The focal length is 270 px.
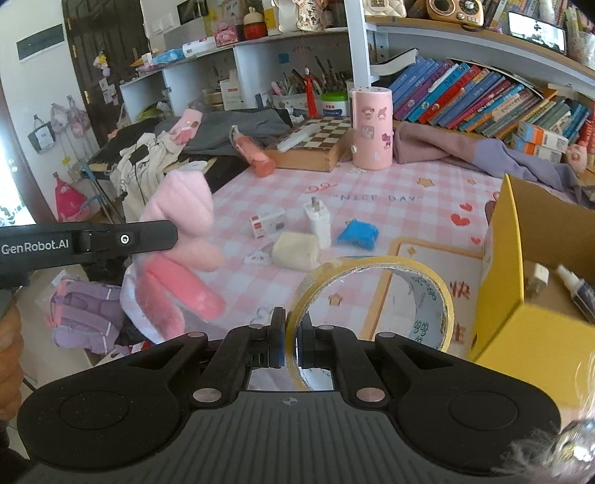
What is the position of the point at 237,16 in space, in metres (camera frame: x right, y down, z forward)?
(-0.160, -0.738, 0.648)

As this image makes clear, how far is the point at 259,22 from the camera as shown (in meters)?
0.62

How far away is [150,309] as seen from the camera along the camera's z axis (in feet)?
0.48

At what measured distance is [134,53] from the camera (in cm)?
114.8

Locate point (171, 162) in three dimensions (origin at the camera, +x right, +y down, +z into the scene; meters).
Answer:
(-0.319, -0.231, 0.689)

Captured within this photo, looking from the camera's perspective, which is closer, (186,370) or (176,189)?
(186,370)

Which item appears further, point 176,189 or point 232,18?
point 232,18

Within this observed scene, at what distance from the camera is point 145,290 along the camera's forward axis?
149 millimetres

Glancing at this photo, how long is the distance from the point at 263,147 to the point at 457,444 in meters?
0.65

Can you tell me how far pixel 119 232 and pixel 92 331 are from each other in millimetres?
1052

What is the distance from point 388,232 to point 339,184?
16.0cm

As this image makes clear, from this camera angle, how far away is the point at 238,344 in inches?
3.19

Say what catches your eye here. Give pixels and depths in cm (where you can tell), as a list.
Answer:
- white bottle [576, 286]
- yellow box [520, 294]: 13.5 cm
- cream block [295, 255]: 33.8 cm
- white charger plug [318, 223]: 34.7 cm
- tape roll [375, 301]: 29.4 cm

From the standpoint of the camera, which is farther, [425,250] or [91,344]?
[91,344]

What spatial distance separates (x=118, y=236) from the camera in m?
0.13

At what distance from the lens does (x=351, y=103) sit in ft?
1.53

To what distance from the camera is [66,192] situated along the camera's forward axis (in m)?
1.75

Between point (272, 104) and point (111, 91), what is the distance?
4.755ft
